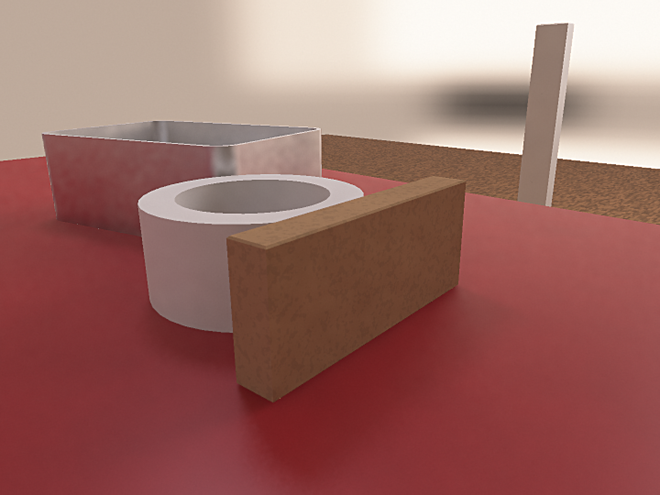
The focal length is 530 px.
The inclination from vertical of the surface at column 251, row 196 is 0 degrees.
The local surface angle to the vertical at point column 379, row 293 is 0 degrees.
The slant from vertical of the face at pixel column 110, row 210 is 0 degrees.
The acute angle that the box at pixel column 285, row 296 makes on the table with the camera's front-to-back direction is 40 degrees.
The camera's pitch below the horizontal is 18 degrees.
